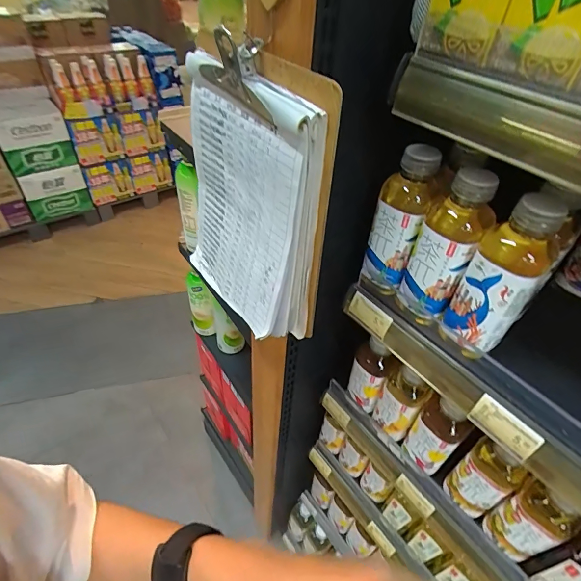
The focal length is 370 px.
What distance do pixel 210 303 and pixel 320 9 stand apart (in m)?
0.805

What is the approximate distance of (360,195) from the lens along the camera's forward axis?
47.8 centimetres

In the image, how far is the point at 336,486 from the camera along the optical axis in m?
0.845

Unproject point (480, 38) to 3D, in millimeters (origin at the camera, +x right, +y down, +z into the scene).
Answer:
(148, -197, 291)

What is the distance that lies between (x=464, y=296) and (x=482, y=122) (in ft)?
0.573

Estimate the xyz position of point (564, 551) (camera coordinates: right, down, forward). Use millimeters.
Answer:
(323, 308, 441)

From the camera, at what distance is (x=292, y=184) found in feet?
1.092

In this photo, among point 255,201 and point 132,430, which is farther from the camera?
point 132,430

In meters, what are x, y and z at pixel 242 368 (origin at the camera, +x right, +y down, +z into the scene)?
(-0.142, 0.228, 1.095)

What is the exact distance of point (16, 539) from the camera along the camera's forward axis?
266 millimetres

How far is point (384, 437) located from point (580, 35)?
22.17 inches

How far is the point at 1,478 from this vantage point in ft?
0.894

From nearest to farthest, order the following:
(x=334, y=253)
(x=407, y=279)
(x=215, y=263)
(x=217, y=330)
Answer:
(x=407, y=279) → (x=215, y=263) → (x=334, y=253) → (x=217, y=330)

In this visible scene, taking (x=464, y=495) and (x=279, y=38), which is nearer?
(x=279, y=38)

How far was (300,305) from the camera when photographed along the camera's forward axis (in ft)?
1.452

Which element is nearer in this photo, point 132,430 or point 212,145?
point 212,145

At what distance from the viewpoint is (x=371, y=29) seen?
0.347m

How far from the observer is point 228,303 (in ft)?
1.635

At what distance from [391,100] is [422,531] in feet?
2.278

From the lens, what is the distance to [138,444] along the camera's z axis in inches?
73.14

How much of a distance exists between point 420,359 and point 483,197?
0.260 meters

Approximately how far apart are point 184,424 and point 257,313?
1646mm

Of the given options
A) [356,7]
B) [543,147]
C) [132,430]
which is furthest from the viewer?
[132,430]
